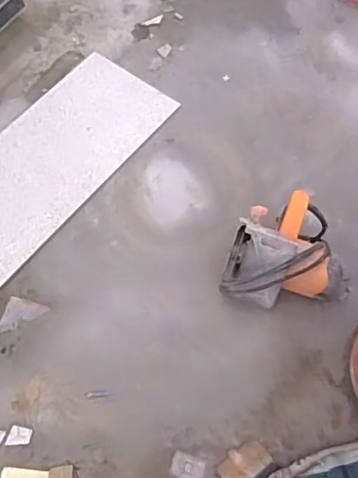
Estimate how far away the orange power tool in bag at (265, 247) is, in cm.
101.0
